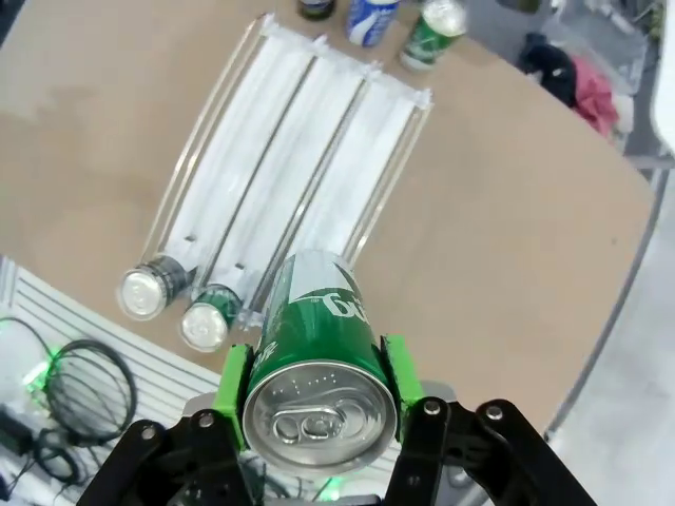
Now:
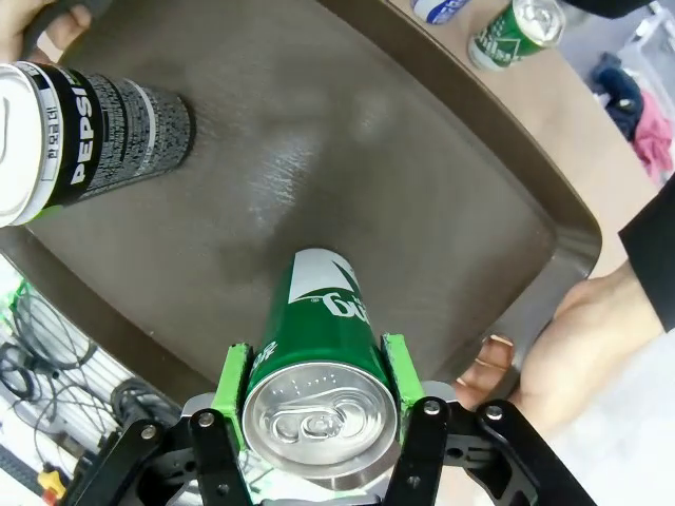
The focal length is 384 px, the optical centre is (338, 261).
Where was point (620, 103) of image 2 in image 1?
[553, 74]
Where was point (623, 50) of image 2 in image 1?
[545, 25]
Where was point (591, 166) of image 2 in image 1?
[528, 124]
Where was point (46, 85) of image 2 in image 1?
moved
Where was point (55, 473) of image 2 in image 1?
out of view
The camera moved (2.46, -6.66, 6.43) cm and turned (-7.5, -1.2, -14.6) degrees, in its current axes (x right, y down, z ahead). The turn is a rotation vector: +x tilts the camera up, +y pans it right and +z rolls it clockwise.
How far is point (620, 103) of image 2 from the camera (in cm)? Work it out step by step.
In image 1: (553, 74)
Lens distortion: too large to triangulate
Estimated depth ≈ 98.5 cm
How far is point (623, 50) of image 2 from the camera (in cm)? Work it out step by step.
In image 1: (545, 25)
Lens distortion: too large to triangulate
Estimated depth ≈ 103.0 cm
